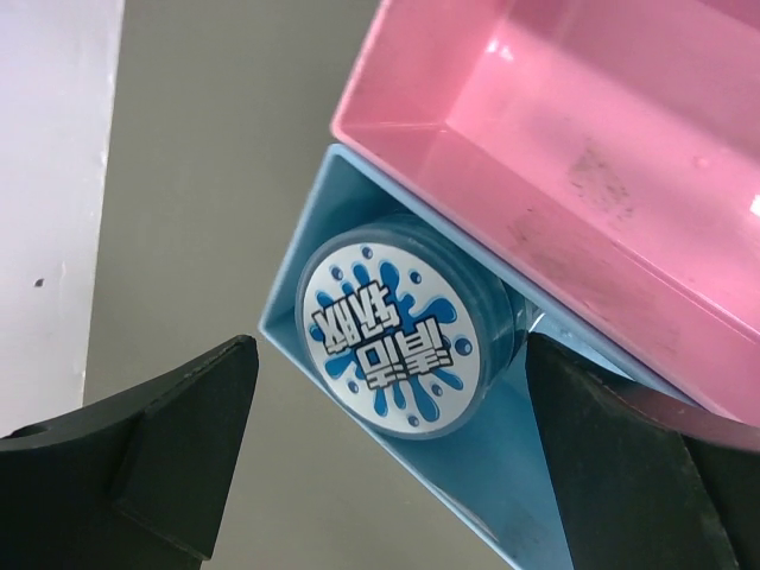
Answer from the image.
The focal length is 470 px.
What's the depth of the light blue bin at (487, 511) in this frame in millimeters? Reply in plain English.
Close to 143 mm.
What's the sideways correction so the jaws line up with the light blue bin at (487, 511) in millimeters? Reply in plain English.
31 mm right to line up with the light blue bin at (487, 511).
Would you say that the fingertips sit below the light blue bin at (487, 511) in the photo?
No.
